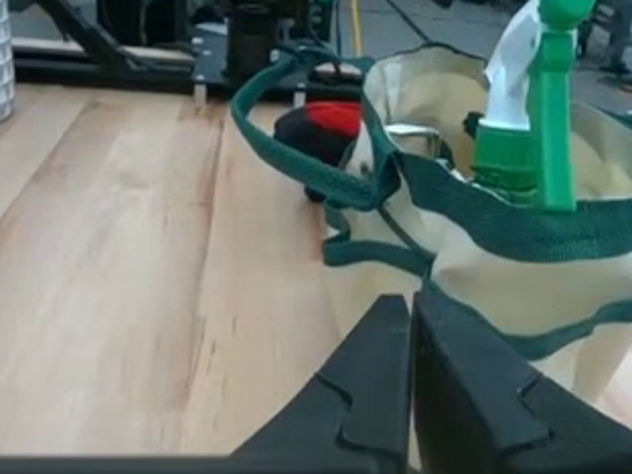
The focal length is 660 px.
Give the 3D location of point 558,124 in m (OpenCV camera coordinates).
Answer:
(0.082, -0.038, 0.216)

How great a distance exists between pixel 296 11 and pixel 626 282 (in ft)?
1.780

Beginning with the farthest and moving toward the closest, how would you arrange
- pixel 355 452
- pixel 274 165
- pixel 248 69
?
pixel 248 69 > pixel 274 165 > pixel 355 452

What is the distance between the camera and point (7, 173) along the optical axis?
20.21 inches

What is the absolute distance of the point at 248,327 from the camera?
376 mm

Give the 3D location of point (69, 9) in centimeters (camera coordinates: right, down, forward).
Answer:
(-25.5, -23.7, 68.5)

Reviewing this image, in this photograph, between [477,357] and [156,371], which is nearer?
[477,357]

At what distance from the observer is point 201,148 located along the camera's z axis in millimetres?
596

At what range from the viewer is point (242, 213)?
49.3 centimetres

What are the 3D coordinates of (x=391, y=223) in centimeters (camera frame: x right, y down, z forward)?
(2.9, -0.5, 24.6)

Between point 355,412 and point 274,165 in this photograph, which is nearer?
point 355,412

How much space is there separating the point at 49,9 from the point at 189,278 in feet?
1.373

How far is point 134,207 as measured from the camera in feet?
1.597

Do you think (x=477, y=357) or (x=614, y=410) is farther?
(x=614, y=410)

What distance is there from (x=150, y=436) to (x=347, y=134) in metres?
0.268

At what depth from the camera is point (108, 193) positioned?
0.502 m

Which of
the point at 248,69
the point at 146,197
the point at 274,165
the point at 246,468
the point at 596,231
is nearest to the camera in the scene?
the point at 246,468

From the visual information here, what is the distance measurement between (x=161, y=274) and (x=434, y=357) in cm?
34.7

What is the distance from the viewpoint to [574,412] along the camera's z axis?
66 millimetres

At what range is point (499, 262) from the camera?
215 millimetres

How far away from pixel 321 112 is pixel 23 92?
0.363 m

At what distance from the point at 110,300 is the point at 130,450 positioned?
11.5 centimetres

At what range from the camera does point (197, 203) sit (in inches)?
19.66
